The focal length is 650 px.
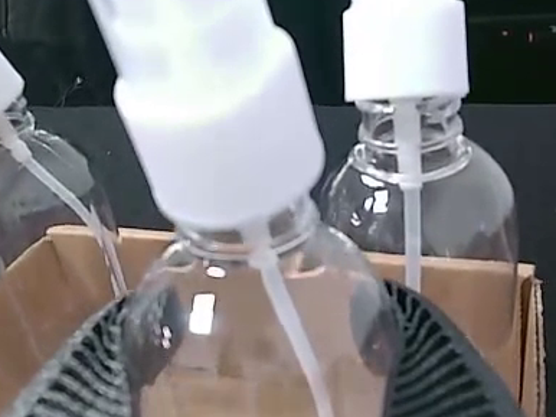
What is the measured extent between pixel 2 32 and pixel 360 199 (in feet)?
1.564

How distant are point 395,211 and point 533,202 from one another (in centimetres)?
16.4

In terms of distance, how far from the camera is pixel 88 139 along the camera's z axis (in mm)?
380

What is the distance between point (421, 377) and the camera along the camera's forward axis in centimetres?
9.8

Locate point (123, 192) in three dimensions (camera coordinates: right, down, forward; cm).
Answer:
(-7.6, -0.8, 32.4)

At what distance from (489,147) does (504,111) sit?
0.123 feet

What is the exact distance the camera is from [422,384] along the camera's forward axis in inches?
3.78

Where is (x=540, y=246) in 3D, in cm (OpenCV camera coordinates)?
(10.0, 1.4, 24.2)

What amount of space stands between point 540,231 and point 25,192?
185mm

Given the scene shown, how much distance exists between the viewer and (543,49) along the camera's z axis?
1375 mm

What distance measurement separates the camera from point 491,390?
3.65 inches

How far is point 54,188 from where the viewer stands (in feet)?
0.549

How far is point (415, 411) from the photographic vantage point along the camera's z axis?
92 mm

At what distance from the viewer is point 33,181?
16.7 cm

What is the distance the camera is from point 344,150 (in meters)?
0.323

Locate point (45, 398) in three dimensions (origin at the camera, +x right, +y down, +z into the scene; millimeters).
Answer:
(-33, 27, 95)
